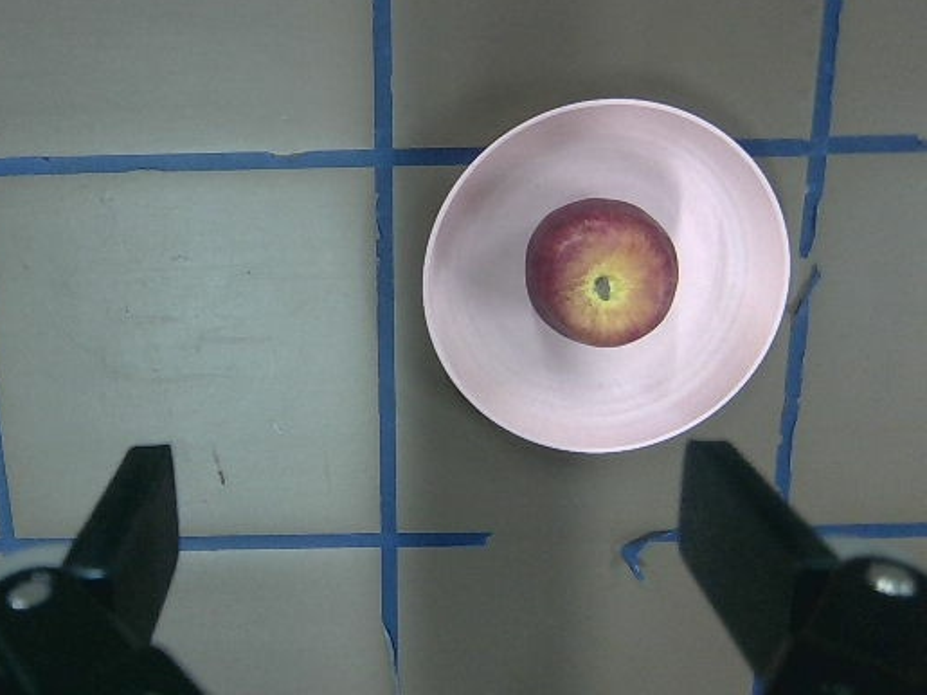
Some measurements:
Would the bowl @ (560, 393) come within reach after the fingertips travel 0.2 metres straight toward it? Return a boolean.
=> False
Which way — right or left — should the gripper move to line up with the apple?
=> Right.
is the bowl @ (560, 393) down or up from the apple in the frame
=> Down.
